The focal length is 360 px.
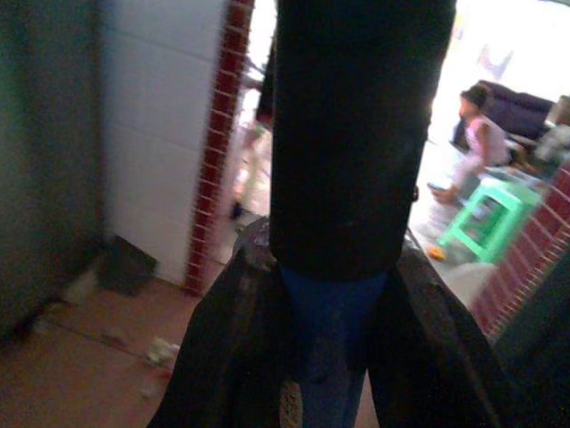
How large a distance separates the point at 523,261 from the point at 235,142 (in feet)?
2.87

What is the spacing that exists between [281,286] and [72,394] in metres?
1.00

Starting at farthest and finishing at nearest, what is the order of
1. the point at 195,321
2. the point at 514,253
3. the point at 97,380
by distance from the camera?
the point at 514,253 → the point at 97,380 → the point at 195,321

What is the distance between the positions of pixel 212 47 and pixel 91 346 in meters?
0.81

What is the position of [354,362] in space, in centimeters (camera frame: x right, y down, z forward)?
(1.5, 3.1, 7.6)

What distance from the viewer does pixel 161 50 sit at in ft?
2.94

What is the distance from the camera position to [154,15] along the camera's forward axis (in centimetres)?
86.8

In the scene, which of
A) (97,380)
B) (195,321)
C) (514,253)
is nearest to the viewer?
(195,321)

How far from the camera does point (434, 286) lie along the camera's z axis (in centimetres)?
6.8

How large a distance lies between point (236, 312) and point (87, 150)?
3.337 ft

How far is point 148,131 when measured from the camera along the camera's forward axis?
3.249 feet

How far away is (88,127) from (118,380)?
62.7 centimetres

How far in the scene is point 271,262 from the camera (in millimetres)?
67

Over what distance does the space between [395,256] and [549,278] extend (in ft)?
3.65

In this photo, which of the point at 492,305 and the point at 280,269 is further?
the point at 492,305

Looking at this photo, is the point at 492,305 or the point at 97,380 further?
the point at 492,305

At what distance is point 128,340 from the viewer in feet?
3.21

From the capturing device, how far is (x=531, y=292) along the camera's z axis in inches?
38.20

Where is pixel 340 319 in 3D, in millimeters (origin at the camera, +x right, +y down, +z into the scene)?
(10, 20, 68)

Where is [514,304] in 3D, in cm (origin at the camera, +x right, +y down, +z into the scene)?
(63.9, 25.2, 100.8)

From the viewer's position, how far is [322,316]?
0.221ft

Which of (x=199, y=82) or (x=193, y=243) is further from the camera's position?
(x=193, y=243)

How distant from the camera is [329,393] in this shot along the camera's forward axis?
0.08 metres
